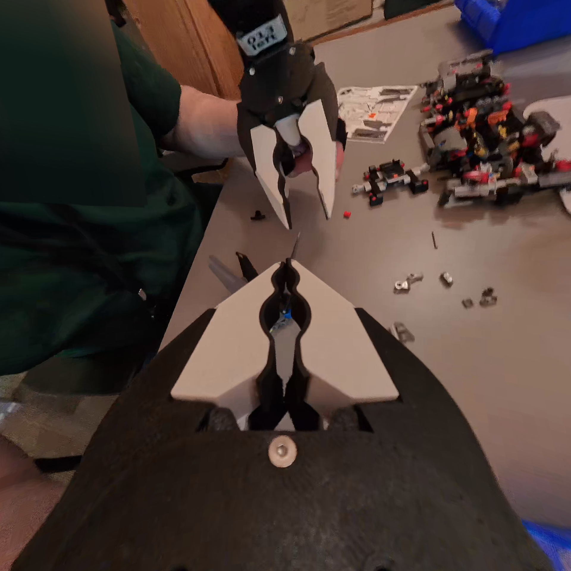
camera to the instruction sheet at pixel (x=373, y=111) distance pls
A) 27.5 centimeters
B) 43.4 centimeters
B
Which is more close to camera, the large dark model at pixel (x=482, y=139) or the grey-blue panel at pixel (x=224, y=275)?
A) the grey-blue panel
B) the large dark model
A
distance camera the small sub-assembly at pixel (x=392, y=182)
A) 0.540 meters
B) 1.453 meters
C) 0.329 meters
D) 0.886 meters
C
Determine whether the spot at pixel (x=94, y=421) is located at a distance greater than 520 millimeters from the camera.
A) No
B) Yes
B
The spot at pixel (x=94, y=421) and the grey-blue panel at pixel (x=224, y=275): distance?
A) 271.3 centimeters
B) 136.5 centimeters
B
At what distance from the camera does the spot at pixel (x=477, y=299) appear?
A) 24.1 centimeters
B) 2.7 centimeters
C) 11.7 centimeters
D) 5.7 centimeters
A
